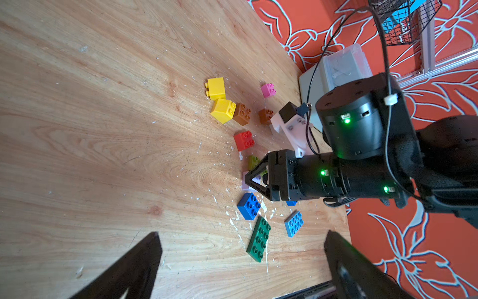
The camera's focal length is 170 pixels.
A helper must lay a rope straight from the camera to one object. Which requires the shortest rope, the blue brick at (248,206) or the pink brick at (268,87)? Return JSON.
=> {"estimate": "the blue brick"}
Using a depth slice that isolates whichever of the blue brick at (248,206) and the pink brick at (268,87) is nearer, would the slice contain the pink brick at (268,87)? Return JSON.
=> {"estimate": "no"}
